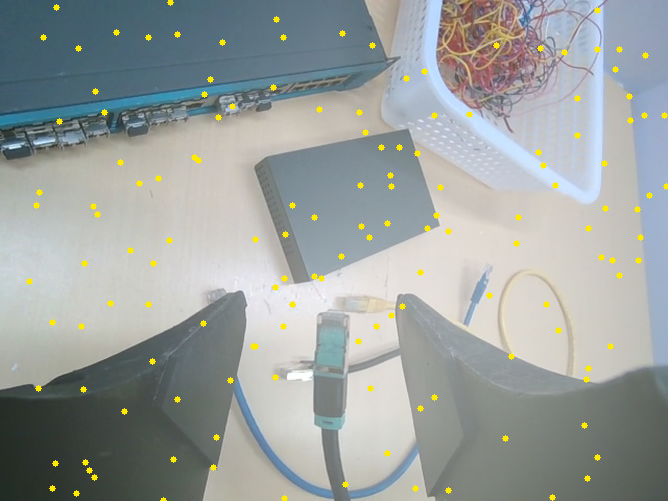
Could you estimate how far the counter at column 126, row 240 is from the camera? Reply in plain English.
Depth: 0.265m.

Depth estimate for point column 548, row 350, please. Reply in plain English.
Close to 0.515m.

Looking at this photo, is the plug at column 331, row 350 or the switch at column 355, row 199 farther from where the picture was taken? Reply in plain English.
The switch, I'd say.

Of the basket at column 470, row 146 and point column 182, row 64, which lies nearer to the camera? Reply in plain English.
Point column 182, row 64 is closest.

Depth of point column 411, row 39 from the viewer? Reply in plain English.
Its depth is about 0.356m.

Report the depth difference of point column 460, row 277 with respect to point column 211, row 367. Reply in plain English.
About 0.332m.

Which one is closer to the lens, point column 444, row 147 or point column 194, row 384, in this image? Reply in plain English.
It's point column 194, row 384.

